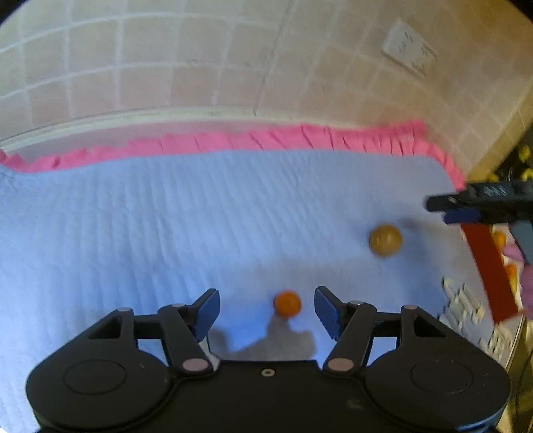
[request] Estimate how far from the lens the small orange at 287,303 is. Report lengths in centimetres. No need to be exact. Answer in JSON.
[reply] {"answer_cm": 21}
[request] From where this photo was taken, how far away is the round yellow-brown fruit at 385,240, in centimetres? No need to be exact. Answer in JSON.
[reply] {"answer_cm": 28}
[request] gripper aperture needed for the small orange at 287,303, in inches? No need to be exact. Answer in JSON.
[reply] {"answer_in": 1}
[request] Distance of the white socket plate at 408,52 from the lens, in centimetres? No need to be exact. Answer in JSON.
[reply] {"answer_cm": 33}
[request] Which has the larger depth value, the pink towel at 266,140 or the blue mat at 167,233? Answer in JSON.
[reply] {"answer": "pink towel"}
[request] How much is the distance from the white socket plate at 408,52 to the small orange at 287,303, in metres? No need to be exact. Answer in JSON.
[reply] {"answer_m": 0.50}
